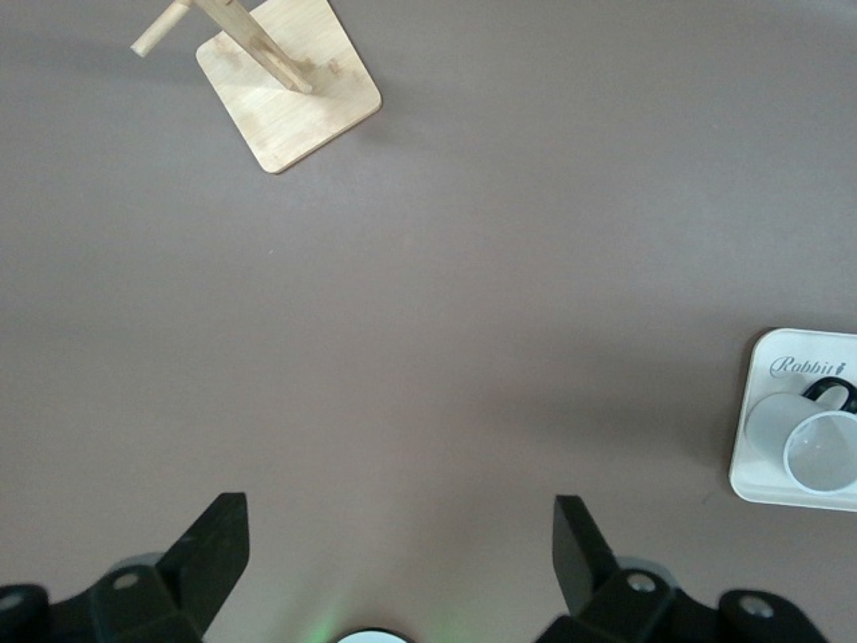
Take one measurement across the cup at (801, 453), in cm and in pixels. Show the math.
True size ≈ 10.6 cm
Edges: (801, 395), (801, 488)
Size in the image = 488 - 395 = 93 px
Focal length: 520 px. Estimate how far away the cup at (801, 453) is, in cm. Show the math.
Depth = focal length · true size / size in the image = 520 · 10.6 / 93 = 59.3 cm
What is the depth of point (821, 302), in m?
0.613
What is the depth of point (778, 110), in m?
0.580
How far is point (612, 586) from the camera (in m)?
0.107
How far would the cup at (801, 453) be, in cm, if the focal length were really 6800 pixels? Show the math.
Depth = focal length · true size / size in the image = 6800 · 10.6 / 93 = 775.1 cm
